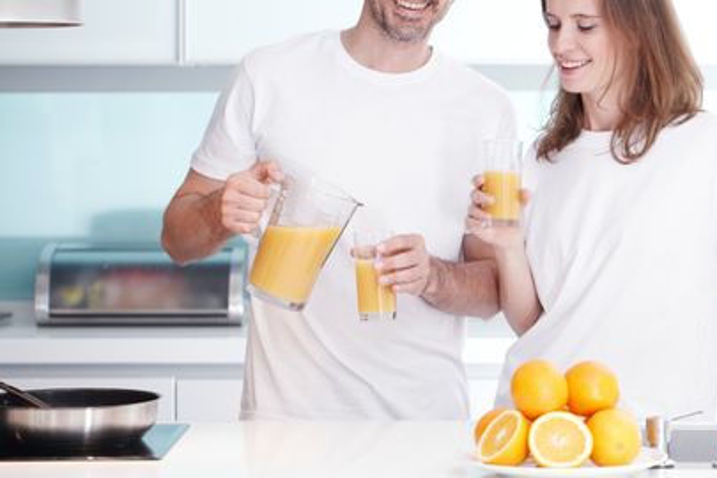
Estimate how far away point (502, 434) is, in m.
1.995
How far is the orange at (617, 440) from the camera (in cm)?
196.9
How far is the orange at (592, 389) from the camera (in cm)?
202.7
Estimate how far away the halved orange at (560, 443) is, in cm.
197.1
